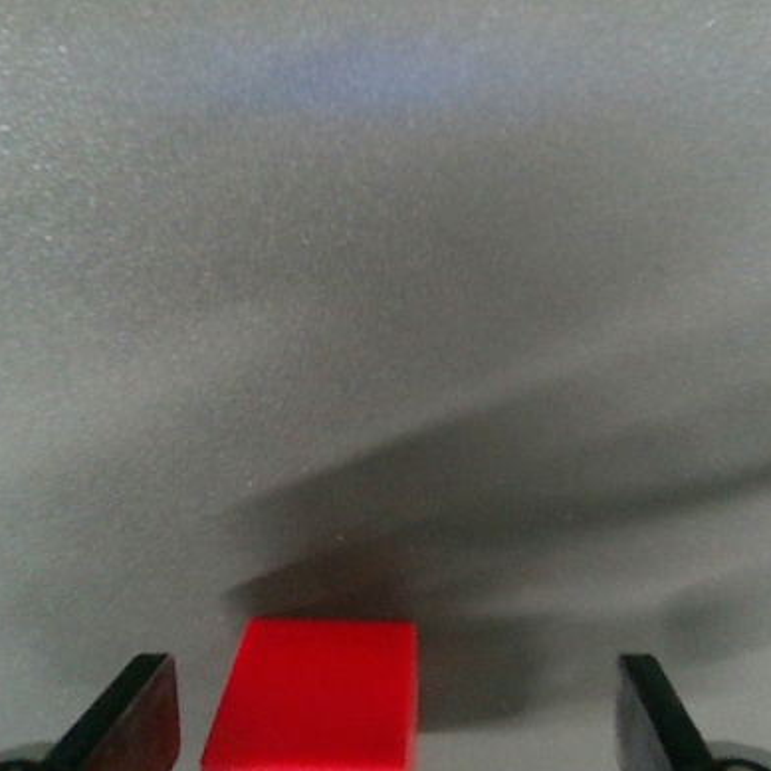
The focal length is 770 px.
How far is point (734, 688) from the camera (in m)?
0.159
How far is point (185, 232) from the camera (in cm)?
11.7
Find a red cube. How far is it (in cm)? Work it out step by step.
Position in the image: (314, 732)
Edges: (205, 749), (413, 754)
Size in pixels = sqrt((413 - 205)**2 + (754 - 749)**2) = 208 px
Physical size ~ 3.5 cm
Distance = focal length * physical size / size in pixels = 770 * 3.5 / 208 = 13.0 cm
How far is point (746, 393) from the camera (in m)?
0.127
